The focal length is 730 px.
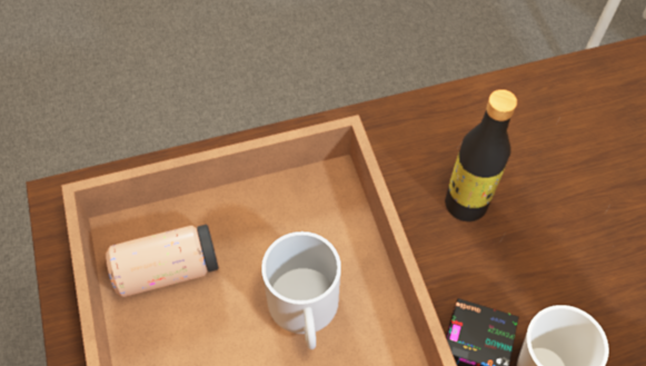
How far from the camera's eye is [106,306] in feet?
3.056

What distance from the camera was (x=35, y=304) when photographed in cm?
178.2

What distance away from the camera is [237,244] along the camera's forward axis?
3.210 feet

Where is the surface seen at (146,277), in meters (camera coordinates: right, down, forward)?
(-0.217, 0.116, 0.897)

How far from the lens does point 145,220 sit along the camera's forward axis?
99.6 cm

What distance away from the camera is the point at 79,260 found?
886mm

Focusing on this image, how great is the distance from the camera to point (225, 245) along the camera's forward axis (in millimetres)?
977

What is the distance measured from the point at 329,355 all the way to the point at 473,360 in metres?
0.174

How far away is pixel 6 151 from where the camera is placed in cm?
201.1

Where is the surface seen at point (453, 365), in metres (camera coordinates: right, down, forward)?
(0.147, 0.206, 0.821)

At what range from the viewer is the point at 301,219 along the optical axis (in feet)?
3.274

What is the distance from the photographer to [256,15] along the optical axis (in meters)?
2.275

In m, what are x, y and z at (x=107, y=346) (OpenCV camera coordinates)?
(-0.265, 0.201, 0.892)

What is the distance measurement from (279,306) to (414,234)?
0.233 m
